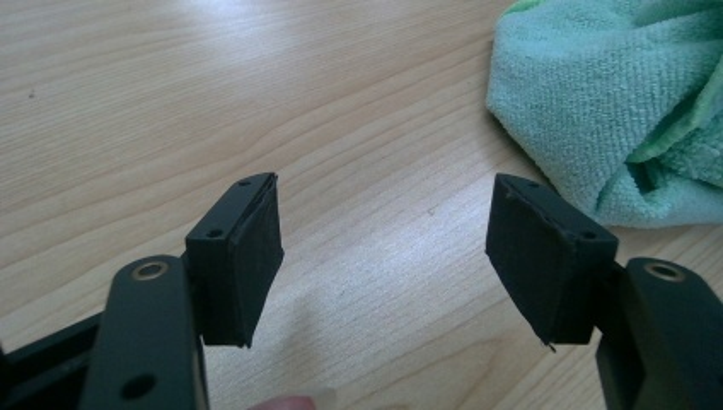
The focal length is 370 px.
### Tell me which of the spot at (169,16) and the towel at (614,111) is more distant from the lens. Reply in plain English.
Looking at the spot at (169,16) and the towel at (614,111), the one further back is the spot at (169,16).

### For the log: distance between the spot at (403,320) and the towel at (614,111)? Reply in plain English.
The Euclidean distance from the spot at (403,320) to the towel at (614,111) measures 11.3 cm.

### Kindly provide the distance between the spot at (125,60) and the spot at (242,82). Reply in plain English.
distance from the spot at (125,60) to the spot at (242,82) is roughly 6.9 cm

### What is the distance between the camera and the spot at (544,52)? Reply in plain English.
The spot at (544,52) lies at roughly 16.5 cm from the camera.

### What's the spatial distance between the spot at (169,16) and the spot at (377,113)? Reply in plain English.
The real-world distance between the spot at (169,16) and the spot at (377,113) is approximately 14.6 cm.

